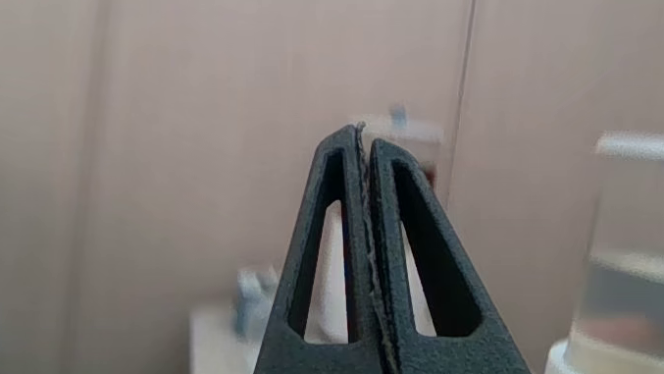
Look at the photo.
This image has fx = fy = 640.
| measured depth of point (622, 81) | 1.495 m |
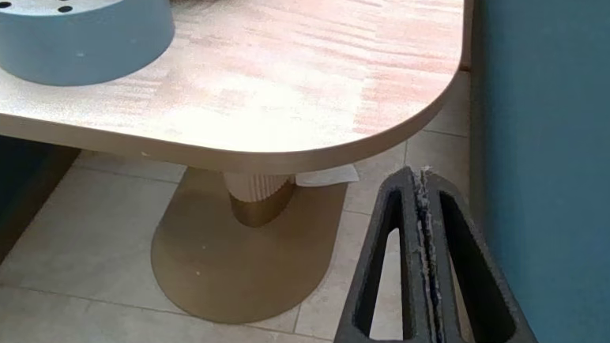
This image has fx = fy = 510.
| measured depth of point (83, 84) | 0.352 m |
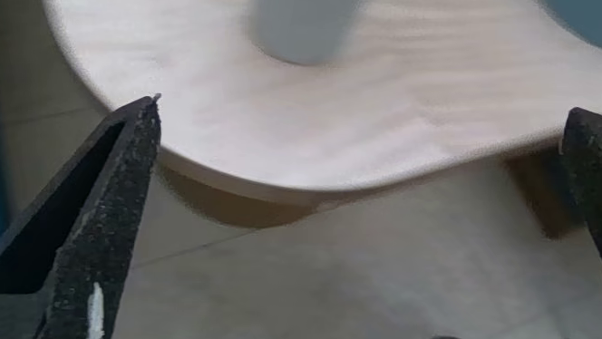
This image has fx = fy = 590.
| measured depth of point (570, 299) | 1.158 m |
